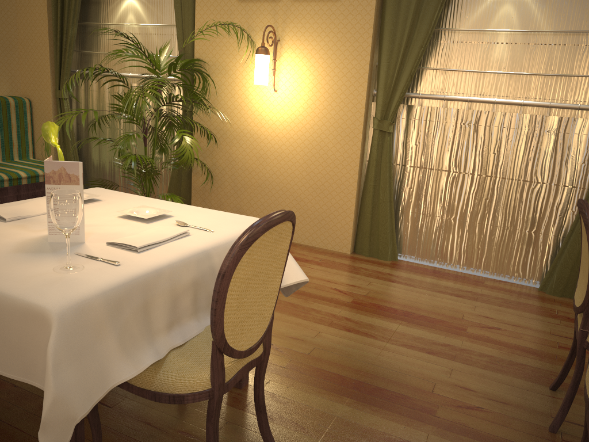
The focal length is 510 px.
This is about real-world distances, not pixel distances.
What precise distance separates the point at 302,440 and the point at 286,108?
9.66ft

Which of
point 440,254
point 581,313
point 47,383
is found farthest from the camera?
point 440,254

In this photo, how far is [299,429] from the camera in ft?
6.67

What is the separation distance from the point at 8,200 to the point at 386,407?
4.22 metres

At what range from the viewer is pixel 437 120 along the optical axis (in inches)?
156

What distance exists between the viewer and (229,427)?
6.60 ft

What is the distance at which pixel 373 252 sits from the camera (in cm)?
425

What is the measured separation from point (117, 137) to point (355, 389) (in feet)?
13.5

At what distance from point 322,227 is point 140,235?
106 inches

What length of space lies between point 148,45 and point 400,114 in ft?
8.73

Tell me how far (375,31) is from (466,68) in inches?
29.3

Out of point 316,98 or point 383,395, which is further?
point 316,98

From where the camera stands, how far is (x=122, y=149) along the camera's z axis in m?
3.93

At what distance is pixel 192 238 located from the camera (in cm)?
186

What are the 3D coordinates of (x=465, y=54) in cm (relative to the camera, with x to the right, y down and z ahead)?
(128, -125, 383)

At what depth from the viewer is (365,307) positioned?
10.7 feet

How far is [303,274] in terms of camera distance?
6.83ft

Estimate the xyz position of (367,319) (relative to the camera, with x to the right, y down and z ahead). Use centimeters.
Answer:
(44, 59, 307)

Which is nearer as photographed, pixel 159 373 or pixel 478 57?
pixel 159 373

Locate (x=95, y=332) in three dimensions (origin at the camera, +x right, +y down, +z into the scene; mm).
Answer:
(-522, 294, 1340)

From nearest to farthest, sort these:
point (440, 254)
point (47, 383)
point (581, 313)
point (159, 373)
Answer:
point (47, 383) → point (159, 373) → point (581, 313) → point (440, 254)

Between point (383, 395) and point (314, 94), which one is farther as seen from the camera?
point (314, 94)

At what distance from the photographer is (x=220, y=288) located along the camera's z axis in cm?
137
